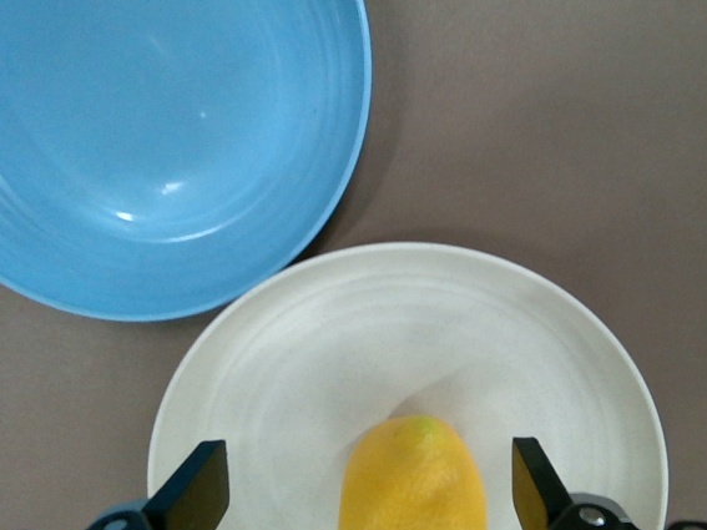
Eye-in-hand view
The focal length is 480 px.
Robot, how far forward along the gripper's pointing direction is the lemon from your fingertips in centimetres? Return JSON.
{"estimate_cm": 1.0}
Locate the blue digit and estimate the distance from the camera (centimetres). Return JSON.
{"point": null, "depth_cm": null}
